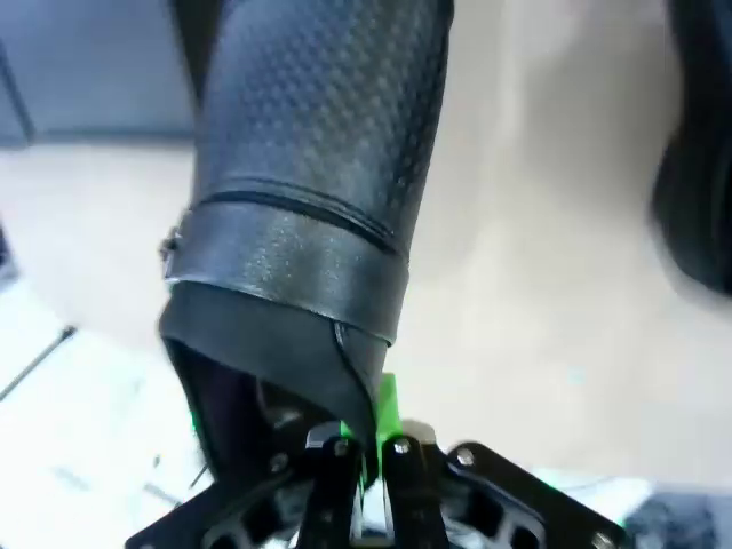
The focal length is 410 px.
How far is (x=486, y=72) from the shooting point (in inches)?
8.50

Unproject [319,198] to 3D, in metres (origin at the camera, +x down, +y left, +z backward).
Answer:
(-0.020, 0.012, -0.099)

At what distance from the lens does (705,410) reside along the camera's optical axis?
0.973 feet

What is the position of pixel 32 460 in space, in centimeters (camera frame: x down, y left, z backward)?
(36.5, 68.6, -59.3)

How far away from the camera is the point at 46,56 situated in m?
0.200

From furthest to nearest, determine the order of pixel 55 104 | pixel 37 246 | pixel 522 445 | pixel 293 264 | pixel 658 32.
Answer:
pixel 37 246
pixel 522 445
pixel 55 104
pixel 658 32
pixel 293 264

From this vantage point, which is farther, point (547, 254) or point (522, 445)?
point (522, 445)

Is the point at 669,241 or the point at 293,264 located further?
the point at 669,241

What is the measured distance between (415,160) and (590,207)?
18.5 centimetres

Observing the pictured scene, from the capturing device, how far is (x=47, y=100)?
0.233m

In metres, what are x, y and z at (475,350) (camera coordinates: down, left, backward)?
(0.057, -0.090, -0.338)

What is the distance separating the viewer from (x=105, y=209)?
380 mm

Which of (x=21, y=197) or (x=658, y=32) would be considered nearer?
(x=658, y=32)

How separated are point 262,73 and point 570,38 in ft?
0.608

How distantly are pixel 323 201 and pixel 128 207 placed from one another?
35.7cm

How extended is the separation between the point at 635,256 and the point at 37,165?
24.31 inches

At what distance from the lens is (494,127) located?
23.3cm

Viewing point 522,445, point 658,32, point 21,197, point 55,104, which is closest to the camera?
point 658,32

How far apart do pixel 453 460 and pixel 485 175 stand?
19.4 centimetres

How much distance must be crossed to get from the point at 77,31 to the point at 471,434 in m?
0.483

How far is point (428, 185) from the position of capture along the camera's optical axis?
269mm

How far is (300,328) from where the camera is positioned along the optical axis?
0.098 metres

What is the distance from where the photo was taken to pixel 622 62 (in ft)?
0.602
